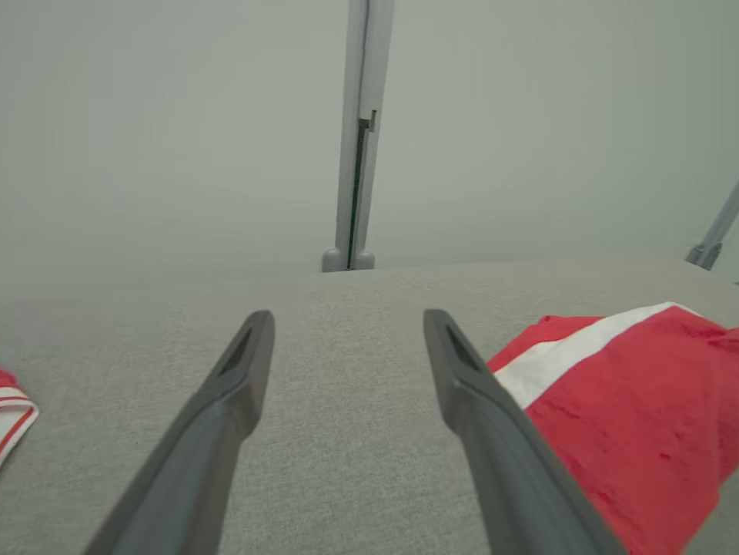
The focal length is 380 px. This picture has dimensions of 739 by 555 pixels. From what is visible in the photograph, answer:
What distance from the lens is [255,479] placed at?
0.706 feet

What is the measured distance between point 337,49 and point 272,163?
20.5 cm

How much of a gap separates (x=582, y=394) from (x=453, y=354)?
0.196 m

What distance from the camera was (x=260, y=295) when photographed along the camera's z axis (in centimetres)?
39.6

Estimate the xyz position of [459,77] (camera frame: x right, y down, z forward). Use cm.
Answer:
(15.4, -34.0, 65.7)

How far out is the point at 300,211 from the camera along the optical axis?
716 mm

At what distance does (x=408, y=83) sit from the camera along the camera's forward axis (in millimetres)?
641

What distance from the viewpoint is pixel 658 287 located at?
50.0 cm

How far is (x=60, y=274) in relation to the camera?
64.5 centimetres

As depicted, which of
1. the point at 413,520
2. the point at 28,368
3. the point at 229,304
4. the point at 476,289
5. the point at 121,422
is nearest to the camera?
the point at 413,520

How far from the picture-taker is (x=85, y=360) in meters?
0.289

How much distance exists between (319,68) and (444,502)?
61.3 cm

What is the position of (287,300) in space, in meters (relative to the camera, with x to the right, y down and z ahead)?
(-0.085, 0.024, 0.390)

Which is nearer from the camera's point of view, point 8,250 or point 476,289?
point 476,289

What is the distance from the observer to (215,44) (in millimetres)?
547

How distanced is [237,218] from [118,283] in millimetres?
255

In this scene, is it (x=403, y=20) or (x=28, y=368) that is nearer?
(x=28, y=368)

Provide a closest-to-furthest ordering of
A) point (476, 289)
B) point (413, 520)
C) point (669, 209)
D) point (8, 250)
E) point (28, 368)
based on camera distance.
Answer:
point (413, 520) → point (28, 368) → point (476, 289) → point (8, 250) → point (669, 209)

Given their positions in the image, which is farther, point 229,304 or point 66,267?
point 66,267

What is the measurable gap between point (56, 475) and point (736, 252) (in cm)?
154.2

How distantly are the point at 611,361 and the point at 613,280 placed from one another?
0.302 metres

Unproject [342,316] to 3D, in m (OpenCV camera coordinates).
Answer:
(-0.027, 0.038, 0.368)

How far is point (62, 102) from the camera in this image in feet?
1.721
